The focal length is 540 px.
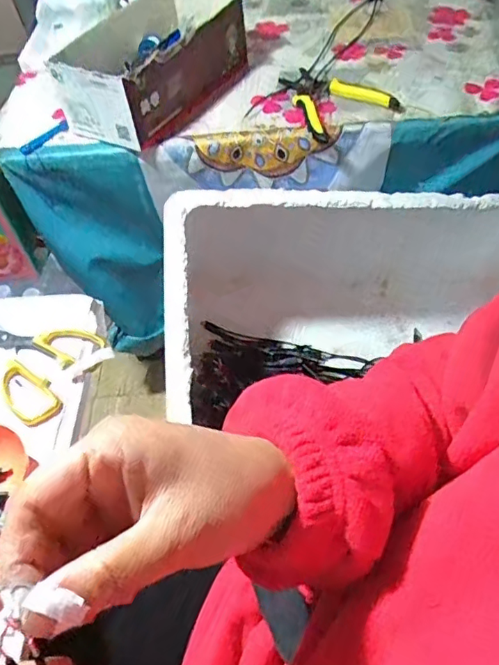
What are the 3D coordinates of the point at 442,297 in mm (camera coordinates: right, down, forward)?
(275, -49, 766)

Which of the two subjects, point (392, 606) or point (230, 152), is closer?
point (392, 606)

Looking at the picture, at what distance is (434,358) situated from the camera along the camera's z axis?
37.1cm

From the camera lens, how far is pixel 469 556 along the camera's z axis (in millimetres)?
228

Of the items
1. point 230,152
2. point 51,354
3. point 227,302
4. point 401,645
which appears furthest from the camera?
point 227,302

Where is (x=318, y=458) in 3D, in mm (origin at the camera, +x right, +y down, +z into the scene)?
(31, 57, 245)

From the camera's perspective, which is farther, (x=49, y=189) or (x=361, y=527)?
(x=49, y=189)

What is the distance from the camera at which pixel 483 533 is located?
0.742 feet

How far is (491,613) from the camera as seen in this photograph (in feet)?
0.687

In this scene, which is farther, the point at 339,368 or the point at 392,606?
the point at 339,368

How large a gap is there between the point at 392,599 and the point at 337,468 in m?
0.066

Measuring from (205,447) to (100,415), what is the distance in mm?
867

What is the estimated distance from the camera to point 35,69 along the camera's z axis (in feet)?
2.605

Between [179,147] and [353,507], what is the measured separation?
0.557 metres

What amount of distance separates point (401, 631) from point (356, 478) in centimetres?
6.9

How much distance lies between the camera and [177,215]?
595 millimetres

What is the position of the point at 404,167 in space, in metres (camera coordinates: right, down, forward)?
(0.209, -0.222, 0.731)

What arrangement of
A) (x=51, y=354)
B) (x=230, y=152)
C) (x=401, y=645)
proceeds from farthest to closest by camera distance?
(x=230, y=152) → (x=51, y=354) → (x=401, y=645)

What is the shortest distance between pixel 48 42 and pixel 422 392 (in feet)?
2.419

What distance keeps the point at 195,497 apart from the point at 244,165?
1.835 feet

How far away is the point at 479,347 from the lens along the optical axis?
13.07 inches

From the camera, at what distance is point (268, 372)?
2.342 ft

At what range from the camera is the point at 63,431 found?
0.473m
